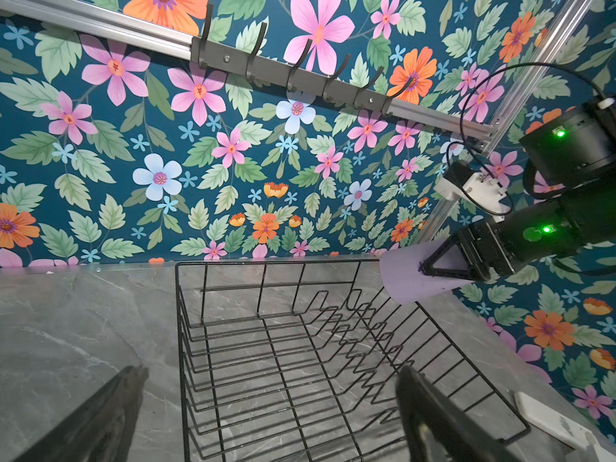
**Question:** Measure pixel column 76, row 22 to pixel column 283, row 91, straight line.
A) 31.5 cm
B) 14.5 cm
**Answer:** A)

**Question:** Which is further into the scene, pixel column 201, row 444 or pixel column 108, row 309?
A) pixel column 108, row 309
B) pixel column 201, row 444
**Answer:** A)

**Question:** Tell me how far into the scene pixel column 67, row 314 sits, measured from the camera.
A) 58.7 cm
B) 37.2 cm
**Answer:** B)

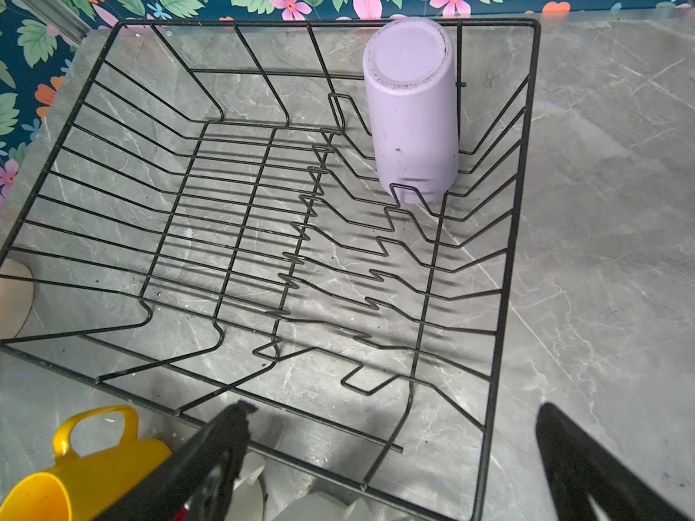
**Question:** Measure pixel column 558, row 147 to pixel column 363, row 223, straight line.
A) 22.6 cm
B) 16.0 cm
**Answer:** A)

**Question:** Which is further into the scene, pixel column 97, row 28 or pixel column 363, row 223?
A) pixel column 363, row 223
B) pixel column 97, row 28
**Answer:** B)

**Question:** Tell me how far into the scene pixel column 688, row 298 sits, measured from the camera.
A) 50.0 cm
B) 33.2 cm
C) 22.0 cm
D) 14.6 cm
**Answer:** C)

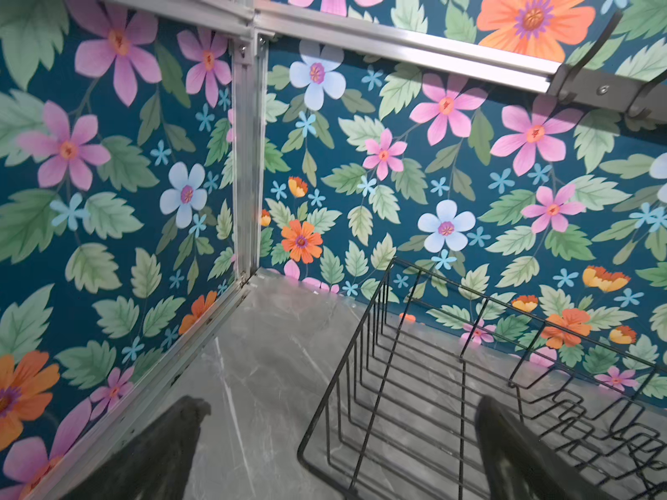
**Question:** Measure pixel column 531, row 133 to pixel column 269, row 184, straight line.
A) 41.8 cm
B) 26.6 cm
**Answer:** A)

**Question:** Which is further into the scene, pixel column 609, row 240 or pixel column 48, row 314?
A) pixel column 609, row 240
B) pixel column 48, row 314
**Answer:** A)

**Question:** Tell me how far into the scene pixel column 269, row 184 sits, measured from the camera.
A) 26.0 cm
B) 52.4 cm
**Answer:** B)

